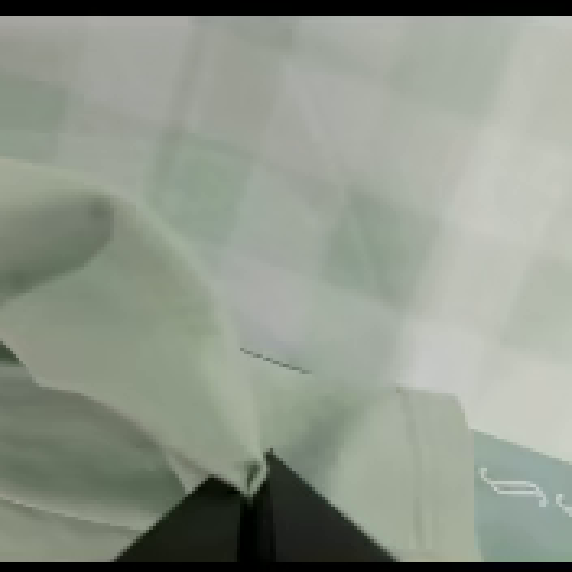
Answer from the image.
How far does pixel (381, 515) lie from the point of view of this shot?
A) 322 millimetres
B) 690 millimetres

A

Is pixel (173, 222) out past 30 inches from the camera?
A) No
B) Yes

A

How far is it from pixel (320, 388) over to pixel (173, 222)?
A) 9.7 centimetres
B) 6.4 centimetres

A

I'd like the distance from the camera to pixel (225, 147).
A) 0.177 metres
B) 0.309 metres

B

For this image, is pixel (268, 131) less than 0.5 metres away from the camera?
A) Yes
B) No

A

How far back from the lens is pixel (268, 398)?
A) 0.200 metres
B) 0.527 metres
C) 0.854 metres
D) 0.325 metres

D

